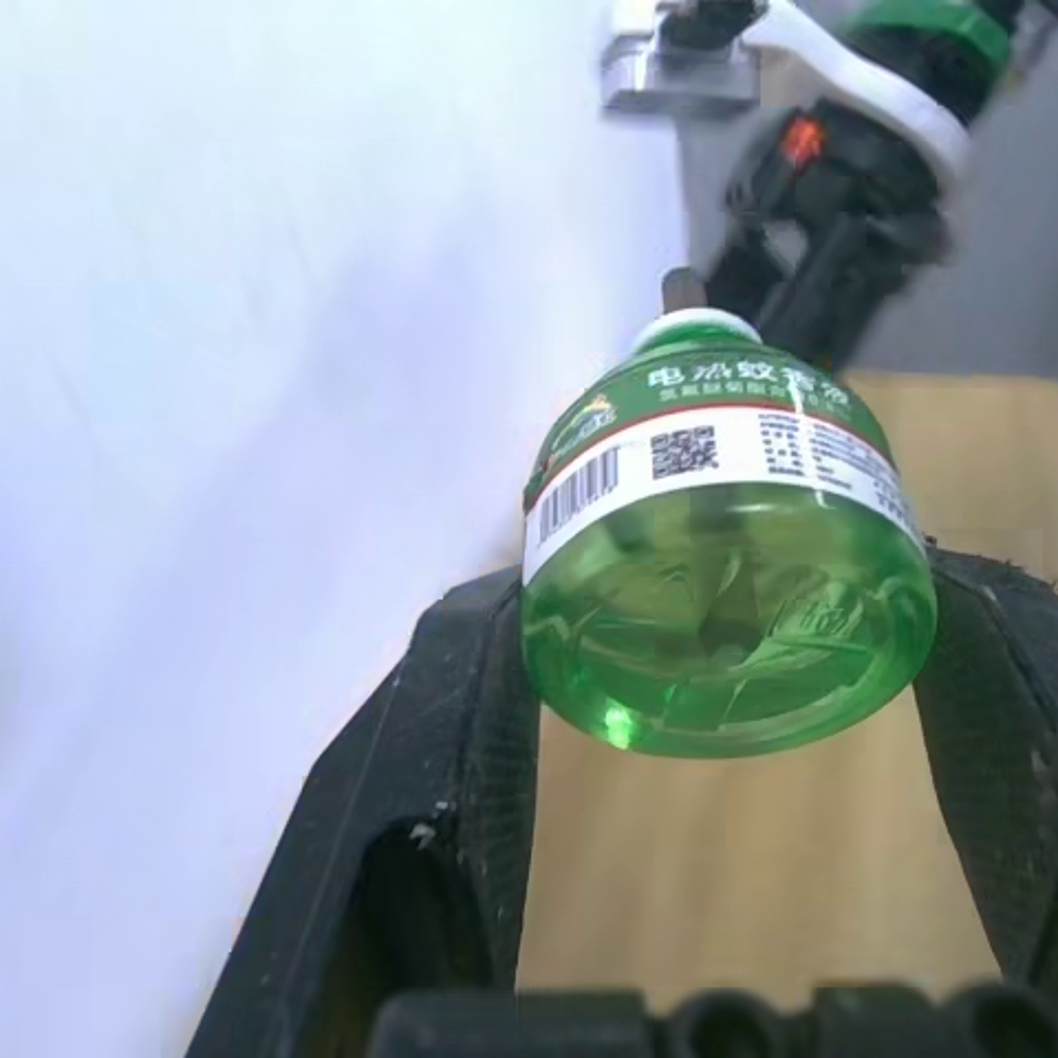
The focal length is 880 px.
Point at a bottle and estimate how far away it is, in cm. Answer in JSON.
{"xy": [726, 549], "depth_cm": 7.6}
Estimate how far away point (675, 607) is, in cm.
8.0
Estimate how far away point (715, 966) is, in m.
0.29
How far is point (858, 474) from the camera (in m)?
0.08
